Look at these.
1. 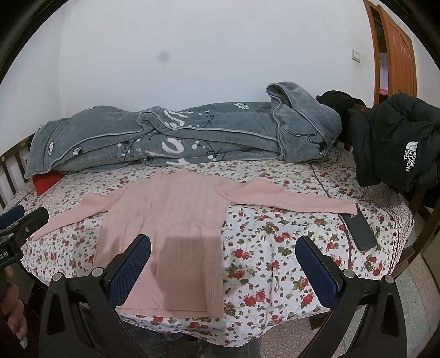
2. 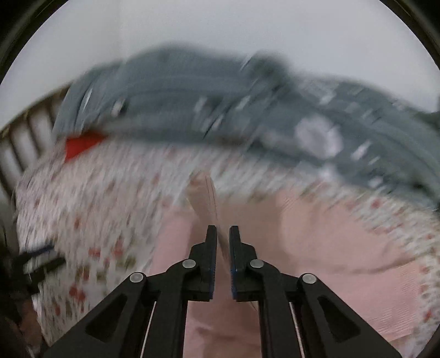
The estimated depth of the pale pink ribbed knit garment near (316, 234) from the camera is 8.0in.
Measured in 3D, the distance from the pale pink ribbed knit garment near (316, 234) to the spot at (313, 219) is 1.1in.
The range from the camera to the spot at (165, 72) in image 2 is 13.4in.
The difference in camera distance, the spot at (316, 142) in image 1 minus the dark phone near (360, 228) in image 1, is 11.0in.
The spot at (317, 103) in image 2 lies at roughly 11.0in from the camera.
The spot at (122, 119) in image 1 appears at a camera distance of 26.4in.
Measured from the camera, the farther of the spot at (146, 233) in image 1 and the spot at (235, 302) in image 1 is the spot at (146, 233) in image 1.
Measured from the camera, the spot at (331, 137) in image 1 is 24.6in away.
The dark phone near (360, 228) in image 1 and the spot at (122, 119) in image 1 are 40.2in apart.
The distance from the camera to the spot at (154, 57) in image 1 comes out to 27.9in.
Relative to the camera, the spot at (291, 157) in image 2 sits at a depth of 12.7in.
